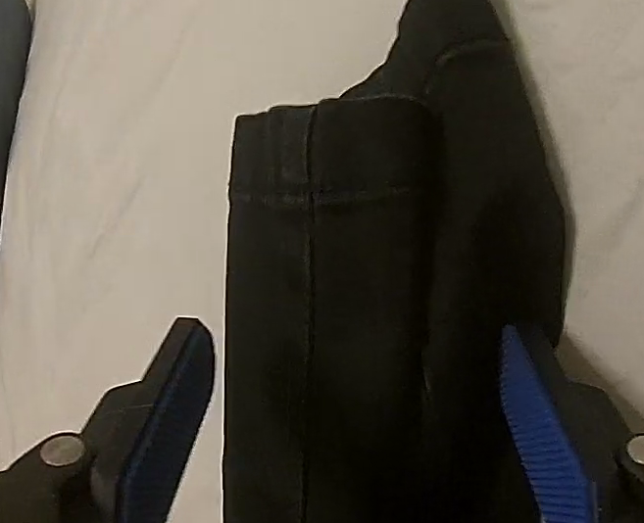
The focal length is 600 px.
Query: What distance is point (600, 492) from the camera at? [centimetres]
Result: Its depth is about 7.4cm.
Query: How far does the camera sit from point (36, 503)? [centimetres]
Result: Point (36, 503) sits about 7.1cm away.
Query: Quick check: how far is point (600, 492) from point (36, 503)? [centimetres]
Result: They're about 7.6cm apart.
